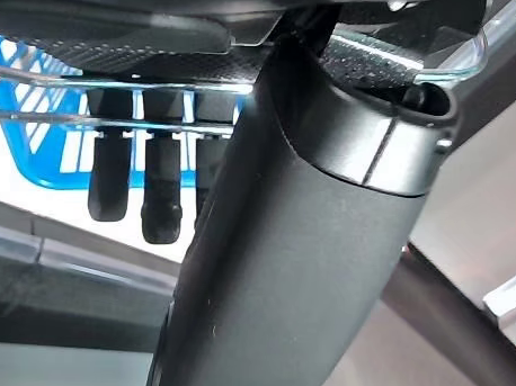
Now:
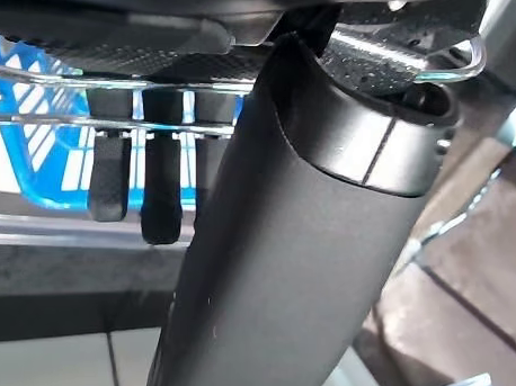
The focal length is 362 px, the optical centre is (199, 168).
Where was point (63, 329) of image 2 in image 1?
out of view
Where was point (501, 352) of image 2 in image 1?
out of view
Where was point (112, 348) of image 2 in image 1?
out of view
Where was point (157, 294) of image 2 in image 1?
[27, 306]
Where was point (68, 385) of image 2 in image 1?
out of view
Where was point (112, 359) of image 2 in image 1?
out of view
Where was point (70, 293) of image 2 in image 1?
out of view
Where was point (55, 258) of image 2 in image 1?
out of view
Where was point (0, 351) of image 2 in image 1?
out of view
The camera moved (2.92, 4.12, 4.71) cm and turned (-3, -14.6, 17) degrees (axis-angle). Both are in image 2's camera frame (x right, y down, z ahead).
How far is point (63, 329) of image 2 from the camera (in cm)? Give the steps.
In image 1: out of view, so can't triangulate
Depth ≈ 80.4 cm
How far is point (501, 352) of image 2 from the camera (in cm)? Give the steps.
In image 1: out of view, so can't triangulate
Depth ≈ 104.0 cm
